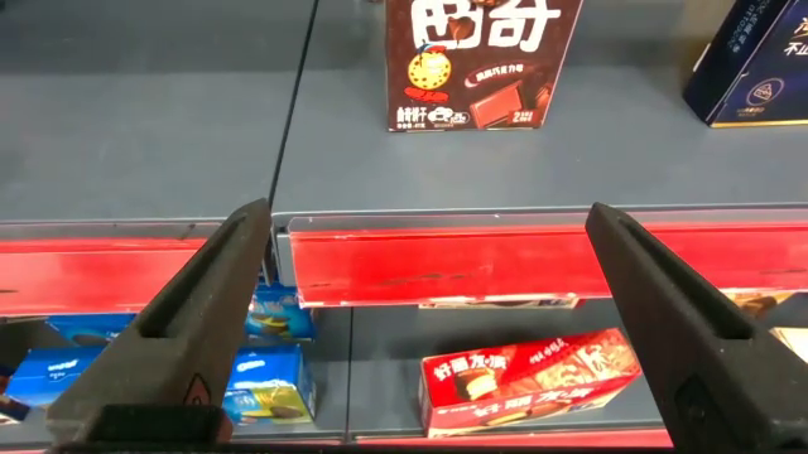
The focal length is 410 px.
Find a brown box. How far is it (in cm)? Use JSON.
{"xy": [475, 54], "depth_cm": 20.2}
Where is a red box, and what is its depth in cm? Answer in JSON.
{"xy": [503, 385], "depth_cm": 43.9}
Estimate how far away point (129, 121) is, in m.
0.242
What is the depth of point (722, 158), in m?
0.221
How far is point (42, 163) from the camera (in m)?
0.221
